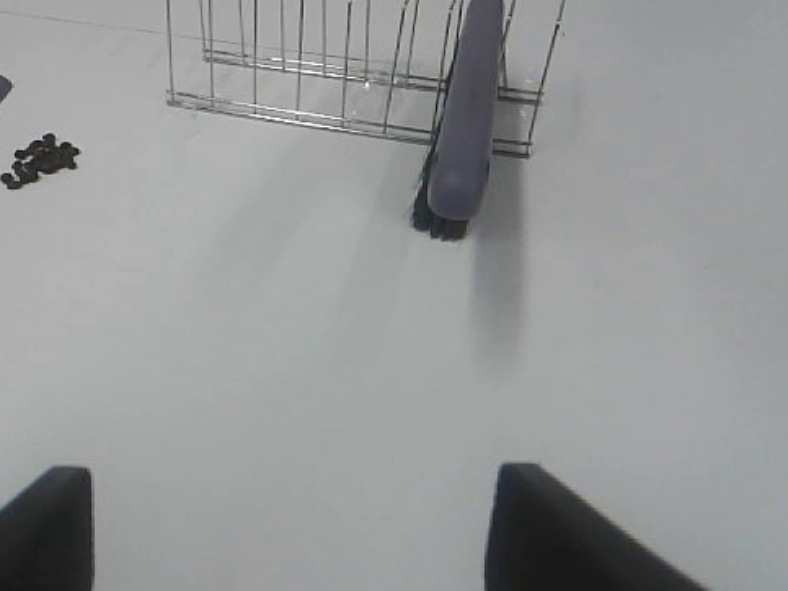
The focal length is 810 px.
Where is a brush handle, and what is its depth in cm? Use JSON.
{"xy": [462, 151], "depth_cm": 43.2}
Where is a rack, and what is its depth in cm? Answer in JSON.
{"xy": [343, 69], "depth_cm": 71.7}
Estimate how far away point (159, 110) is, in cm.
66.7
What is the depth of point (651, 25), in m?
0.779
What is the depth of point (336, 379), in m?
0.470
